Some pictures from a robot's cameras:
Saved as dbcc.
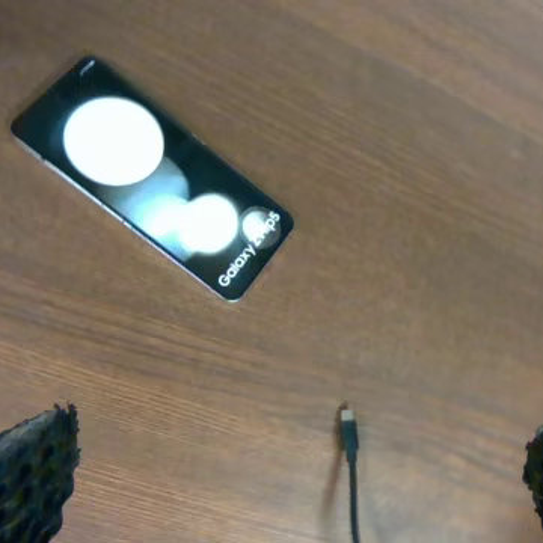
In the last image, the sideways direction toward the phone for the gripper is left.
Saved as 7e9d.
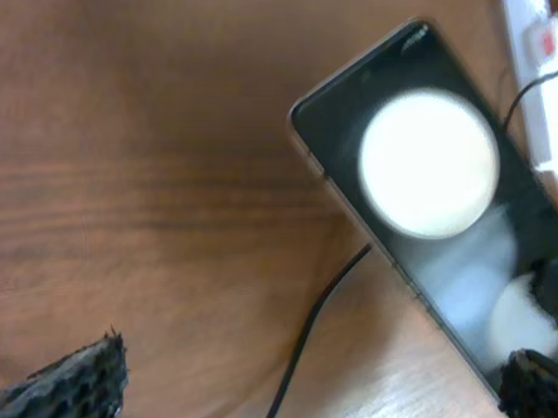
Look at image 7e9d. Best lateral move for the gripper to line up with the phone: right.
